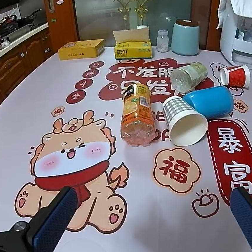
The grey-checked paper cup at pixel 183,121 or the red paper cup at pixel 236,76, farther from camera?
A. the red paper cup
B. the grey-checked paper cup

A

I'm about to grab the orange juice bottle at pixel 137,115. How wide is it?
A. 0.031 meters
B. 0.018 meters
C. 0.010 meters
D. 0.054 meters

D

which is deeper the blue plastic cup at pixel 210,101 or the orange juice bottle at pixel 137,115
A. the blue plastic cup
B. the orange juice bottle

A

